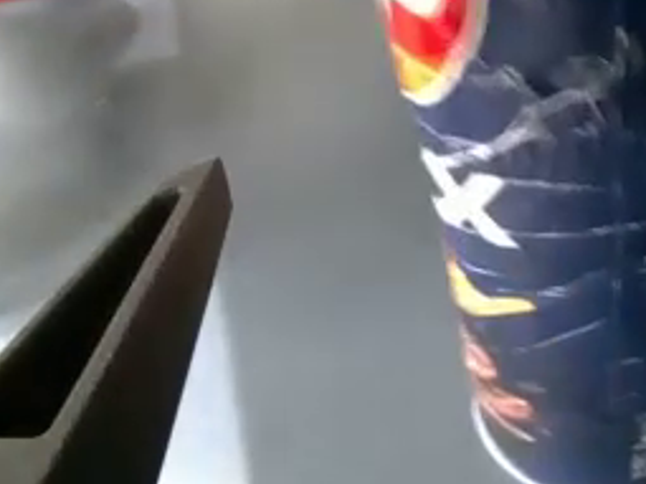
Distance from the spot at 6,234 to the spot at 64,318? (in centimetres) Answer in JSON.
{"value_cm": 24.5}
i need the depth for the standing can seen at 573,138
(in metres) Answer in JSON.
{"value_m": 0.105}
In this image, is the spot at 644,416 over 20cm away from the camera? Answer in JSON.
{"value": false}
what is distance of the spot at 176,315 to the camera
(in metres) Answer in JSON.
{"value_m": 0.109}
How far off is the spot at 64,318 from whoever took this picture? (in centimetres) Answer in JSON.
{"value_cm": 9.8}
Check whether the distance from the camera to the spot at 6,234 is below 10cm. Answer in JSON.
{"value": false}
